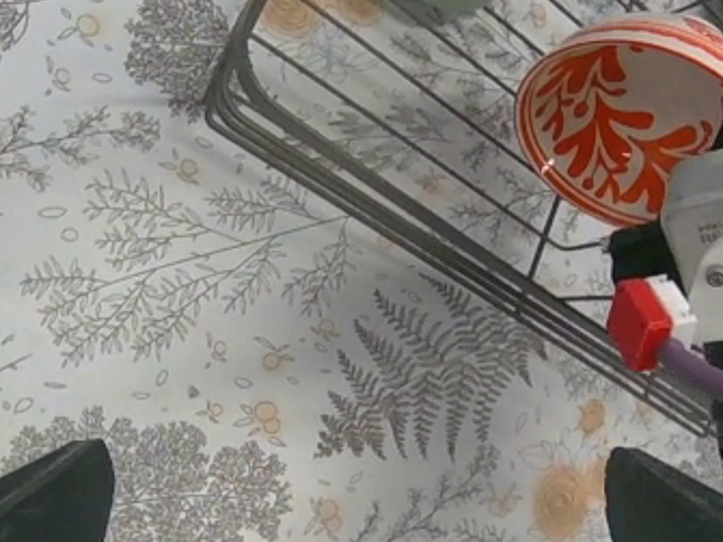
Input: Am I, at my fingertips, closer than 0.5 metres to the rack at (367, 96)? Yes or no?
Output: yes
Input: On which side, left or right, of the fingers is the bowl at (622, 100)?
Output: right
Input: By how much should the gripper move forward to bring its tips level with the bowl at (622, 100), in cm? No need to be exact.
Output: 27
